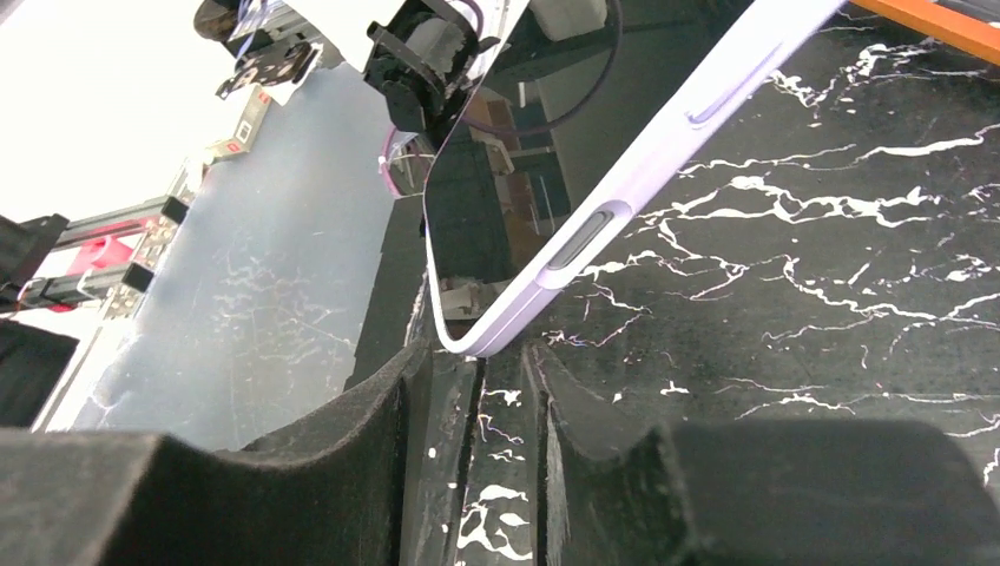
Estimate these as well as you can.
<question>lateral offset of the lilac case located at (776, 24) from the gripper fingers?</question>
<answer>4.9 centimetres to the right</answer>
<question>How far must I translate sideways so my jaws align with the phone located at (651, 67)?</question>
<answer>3.4 centimetres to the right</answer>
<question>Give the depth of the phone located at (651, 67) relative to the camera.</question>
<answer>roughly 8.9 centimetres</answer>
